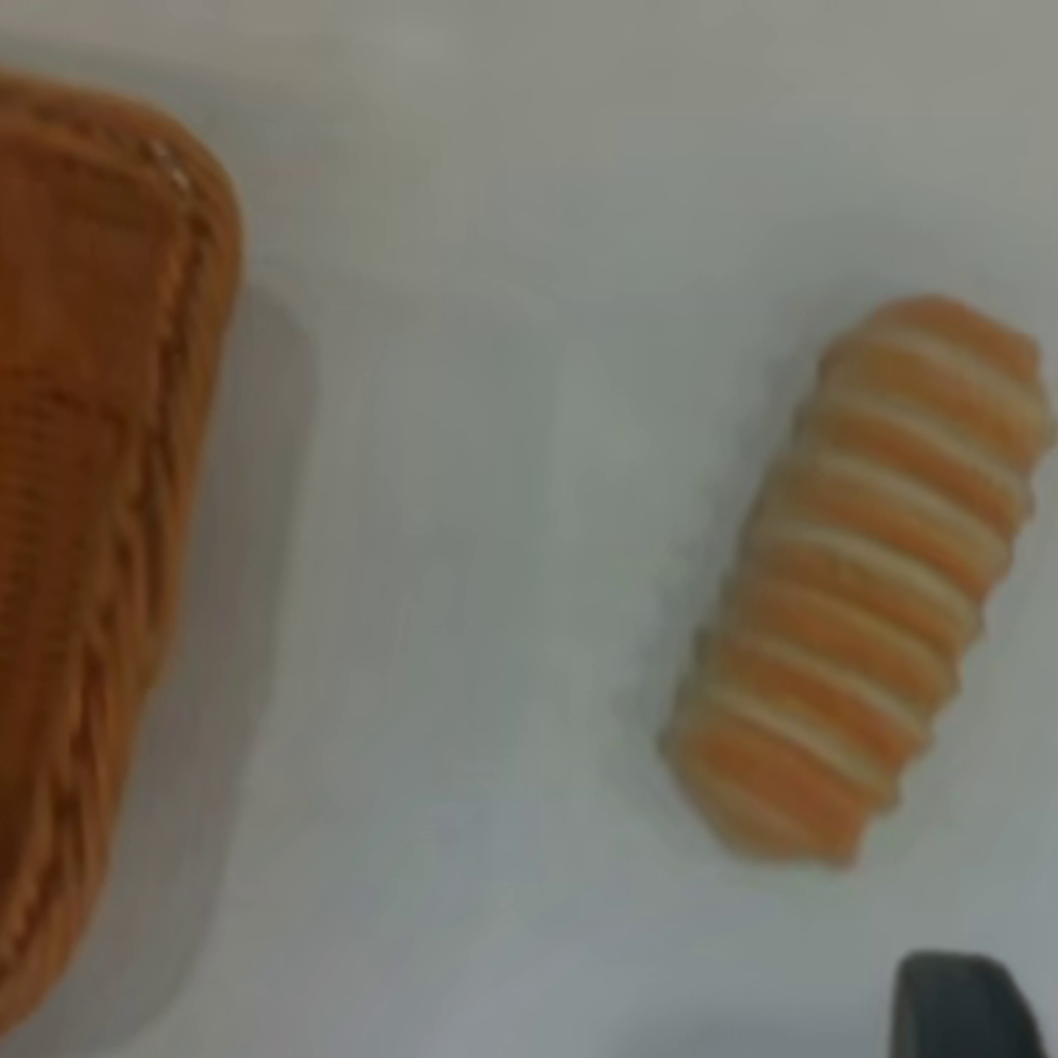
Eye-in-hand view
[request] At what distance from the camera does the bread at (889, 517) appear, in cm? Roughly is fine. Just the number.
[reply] 40
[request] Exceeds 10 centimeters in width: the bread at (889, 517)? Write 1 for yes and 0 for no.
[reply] 0
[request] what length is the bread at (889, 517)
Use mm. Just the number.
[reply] 144
